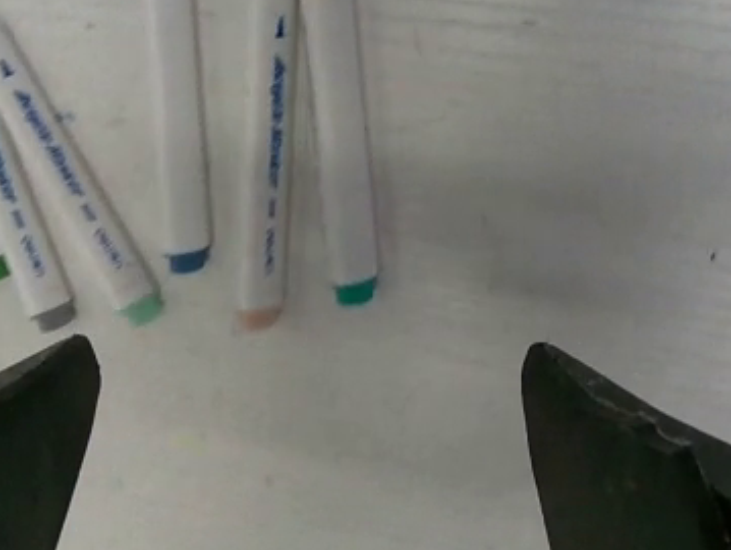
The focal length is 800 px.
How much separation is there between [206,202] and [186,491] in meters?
0.095

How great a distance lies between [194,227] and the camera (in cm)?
21.8

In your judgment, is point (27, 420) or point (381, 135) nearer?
point (27, 420)

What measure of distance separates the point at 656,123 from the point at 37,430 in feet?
0.474

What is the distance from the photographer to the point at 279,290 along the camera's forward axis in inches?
8.69

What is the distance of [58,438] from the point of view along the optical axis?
131 millimetres

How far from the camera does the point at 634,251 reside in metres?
0.193

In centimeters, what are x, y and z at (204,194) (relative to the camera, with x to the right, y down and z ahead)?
(-4.4, -2.2, 21.7)

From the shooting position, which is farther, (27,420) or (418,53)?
(418,53)

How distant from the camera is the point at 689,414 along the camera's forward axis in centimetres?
20.1

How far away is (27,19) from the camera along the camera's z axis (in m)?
0.216

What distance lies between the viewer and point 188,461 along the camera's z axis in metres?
0.247

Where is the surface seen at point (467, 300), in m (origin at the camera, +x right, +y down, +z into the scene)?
(0.026, 0.007, 0.207)

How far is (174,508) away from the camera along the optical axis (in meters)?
0.254

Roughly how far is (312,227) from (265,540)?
10.3 cm

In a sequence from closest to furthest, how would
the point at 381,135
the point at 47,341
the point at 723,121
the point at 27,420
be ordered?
the point at 27,420, the point at 723,121, the point at 381,135, the point at 47,341

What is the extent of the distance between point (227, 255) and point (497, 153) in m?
0.080

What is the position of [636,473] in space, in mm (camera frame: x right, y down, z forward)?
(33, 24, 97)

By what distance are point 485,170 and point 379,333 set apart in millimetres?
53

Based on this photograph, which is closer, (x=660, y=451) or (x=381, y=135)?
(x=660, y=451)

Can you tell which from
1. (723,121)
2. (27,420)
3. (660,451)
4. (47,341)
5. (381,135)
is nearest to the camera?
(660,451)

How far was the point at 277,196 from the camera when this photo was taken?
0.695 ft

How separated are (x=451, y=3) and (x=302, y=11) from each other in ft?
0.122
